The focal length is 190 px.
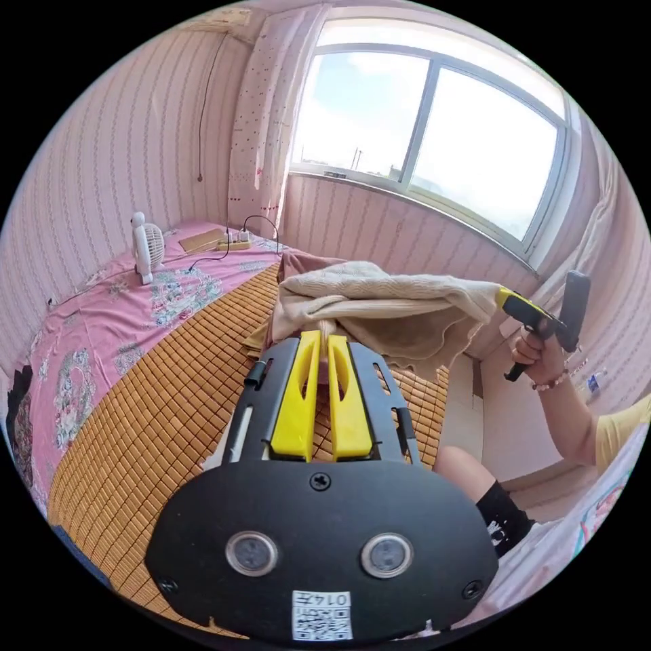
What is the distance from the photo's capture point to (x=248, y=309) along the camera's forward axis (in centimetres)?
59.4

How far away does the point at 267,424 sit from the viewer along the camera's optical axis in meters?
0.07

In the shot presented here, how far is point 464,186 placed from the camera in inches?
32.81

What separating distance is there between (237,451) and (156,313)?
736mm

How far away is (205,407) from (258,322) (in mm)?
291

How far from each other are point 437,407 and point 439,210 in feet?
3.54

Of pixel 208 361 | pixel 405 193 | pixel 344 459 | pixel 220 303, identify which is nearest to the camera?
pixel 344 459

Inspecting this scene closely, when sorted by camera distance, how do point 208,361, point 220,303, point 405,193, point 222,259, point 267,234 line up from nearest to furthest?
point 208,361, point 220,303, point 222,259, point 405,193, point 267,234

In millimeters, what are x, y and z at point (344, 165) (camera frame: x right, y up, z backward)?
(125, 1209, -1070)

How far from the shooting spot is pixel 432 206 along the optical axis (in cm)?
99.3

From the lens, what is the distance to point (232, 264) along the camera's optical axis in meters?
0.76

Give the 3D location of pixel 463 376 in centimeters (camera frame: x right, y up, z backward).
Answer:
(102.7, -33.2, -120.8)

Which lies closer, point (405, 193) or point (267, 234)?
point (405, 193)

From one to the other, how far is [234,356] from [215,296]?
287mm

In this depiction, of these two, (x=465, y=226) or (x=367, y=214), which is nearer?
(x=465, y=226)

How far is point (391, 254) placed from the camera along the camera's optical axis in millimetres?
1160

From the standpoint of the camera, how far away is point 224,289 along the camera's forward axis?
2.108 ft

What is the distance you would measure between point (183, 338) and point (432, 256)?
132.8cm

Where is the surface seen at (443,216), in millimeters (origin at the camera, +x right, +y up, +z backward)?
(680, 682, -881)

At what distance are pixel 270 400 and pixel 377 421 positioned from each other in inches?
1.74

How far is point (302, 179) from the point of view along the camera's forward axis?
1093 mm

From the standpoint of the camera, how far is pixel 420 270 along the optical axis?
1132mm
